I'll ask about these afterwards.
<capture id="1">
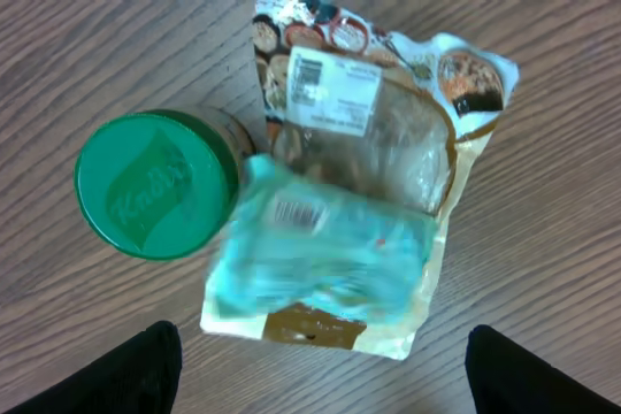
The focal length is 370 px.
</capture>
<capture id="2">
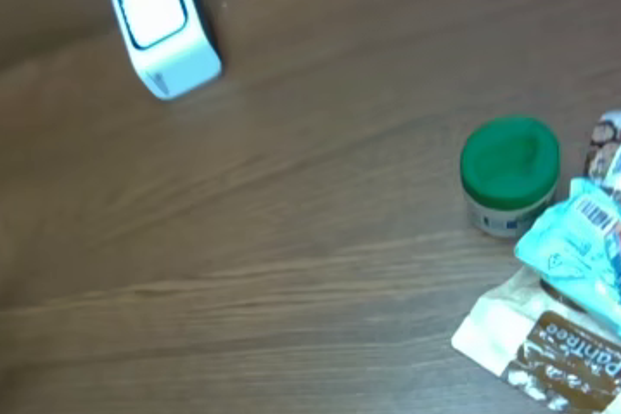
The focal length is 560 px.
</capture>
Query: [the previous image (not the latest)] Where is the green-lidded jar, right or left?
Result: left
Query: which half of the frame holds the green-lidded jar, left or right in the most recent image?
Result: right
